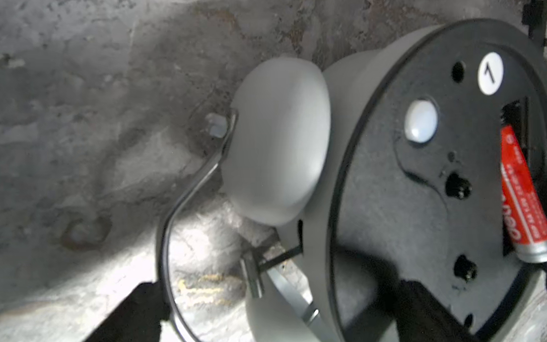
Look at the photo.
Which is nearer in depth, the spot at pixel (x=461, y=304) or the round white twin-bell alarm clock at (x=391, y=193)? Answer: round white twin-bell alarm clock at (x=391, y=193)
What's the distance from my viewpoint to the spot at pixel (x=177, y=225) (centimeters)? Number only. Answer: 12.5
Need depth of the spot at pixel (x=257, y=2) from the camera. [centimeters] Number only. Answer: 11.7
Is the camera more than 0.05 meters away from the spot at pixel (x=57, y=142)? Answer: Yes
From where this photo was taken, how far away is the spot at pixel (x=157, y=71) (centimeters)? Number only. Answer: 10.9
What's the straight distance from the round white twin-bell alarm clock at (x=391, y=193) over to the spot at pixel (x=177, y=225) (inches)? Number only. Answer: 3.0
